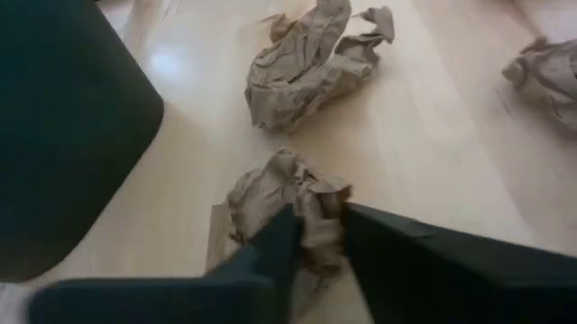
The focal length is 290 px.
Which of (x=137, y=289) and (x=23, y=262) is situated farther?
(x=23, y=262)

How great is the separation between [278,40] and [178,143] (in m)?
0.090

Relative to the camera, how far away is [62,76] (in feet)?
0.458

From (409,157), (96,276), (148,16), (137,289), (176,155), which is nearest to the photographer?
(137,289)

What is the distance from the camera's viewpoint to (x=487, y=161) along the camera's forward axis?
122mm

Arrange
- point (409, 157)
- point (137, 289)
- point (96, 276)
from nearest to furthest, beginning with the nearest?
point (137, 289)
point (409, 157)
point (96, 276)

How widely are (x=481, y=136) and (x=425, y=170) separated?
29mm

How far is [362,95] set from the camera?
161 mm

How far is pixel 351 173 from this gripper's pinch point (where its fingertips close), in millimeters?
38

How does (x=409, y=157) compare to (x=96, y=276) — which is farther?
(x=96, y=276)

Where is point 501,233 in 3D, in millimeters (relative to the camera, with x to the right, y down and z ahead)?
(78, 25, 107)

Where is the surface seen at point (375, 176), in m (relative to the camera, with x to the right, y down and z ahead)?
(0.040, 0.006, 0.134)

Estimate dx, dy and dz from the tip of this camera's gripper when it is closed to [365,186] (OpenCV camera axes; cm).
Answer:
(2.4, -0.8, 2.4)

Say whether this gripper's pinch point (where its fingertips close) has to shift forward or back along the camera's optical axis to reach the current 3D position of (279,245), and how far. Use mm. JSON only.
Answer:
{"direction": "back", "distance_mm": 36}

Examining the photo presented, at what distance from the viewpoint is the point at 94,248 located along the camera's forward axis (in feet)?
0.544

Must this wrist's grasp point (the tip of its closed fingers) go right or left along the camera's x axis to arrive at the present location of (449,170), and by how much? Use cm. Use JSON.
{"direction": "right", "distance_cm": 5.8}

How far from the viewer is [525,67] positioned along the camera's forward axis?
0.402 ft

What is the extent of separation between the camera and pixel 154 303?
0.036 m

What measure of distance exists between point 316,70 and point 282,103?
22 mm

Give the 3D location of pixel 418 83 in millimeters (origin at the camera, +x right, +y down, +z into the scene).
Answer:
(69, -43, 154)

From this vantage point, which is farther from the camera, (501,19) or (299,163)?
(501,19)

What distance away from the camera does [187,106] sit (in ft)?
0.682

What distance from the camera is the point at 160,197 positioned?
0.559 feet

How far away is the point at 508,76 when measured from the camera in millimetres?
129

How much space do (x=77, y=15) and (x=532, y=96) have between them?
0.213 meters

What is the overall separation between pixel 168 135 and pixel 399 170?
15.0 centimetres

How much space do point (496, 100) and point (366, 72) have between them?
0.204 ft
